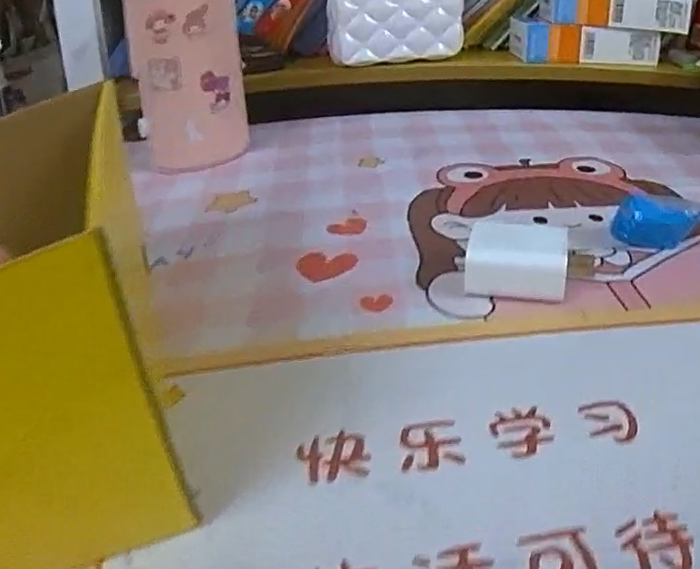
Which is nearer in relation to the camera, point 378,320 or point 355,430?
point 355,430

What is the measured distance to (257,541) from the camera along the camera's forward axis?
22.6 cm

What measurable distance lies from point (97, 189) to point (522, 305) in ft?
0.708

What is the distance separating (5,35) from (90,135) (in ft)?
1.871

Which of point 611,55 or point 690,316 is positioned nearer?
point 690,316

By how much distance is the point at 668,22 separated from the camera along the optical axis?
60.6 cm

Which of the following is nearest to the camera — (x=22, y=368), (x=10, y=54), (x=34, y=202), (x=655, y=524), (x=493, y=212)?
(x=22, y=368)

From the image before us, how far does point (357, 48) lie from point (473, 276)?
35.5 centimetres

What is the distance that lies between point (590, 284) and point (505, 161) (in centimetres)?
18.3

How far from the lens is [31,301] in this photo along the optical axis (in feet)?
0.564

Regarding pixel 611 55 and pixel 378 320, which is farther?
pixel 611 55

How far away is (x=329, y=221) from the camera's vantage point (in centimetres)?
43.4

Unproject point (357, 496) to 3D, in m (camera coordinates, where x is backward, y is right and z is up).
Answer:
(-0.239, 0.002, -0.075)

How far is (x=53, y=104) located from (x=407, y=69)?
0.366m

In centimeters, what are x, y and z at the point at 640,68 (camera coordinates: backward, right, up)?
(-61.9, 27.3, 22.6)

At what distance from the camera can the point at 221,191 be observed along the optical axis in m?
0.500

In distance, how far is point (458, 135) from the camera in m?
0.558

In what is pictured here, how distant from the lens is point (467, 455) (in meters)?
0.251

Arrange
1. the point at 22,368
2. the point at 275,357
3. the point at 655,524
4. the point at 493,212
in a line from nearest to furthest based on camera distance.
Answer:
the point at 22,368 < the point at 655,524 < the point at 275,357 < the point at 493,212

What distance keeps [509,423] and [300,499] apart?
8.8 cm

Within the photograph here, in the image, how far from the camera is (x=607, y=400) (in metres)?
0.269

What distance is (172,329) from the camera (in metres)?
0.347

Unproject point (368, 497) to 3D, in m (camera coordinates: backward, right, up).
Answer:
(-0.238, 0.006, -0.076)
